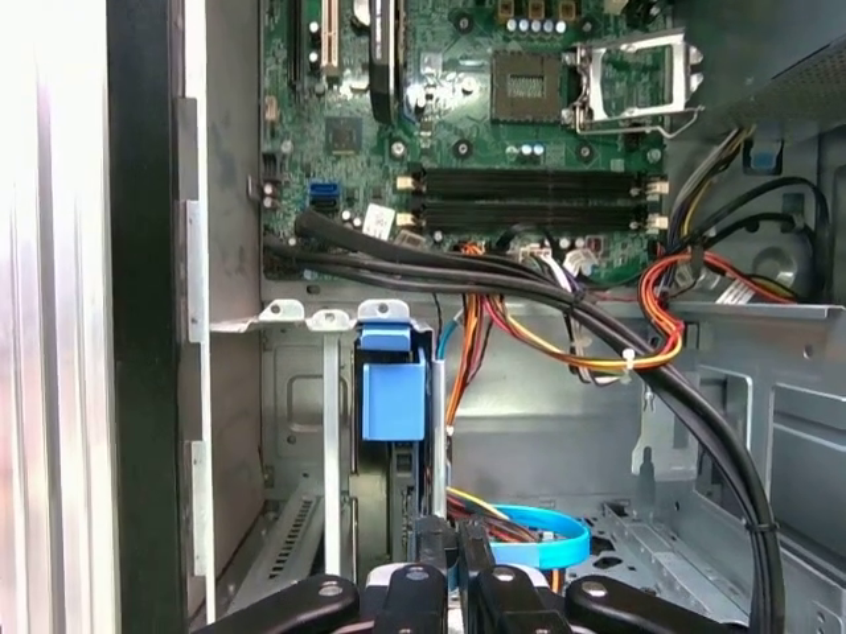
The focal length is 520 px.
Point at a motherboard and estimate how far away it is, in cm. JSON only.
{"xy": [418, 119], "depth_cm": 31.3}
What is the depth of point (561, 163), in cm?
31.8
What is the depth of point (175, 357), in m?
0.16
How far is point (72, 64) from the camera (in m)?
0.32
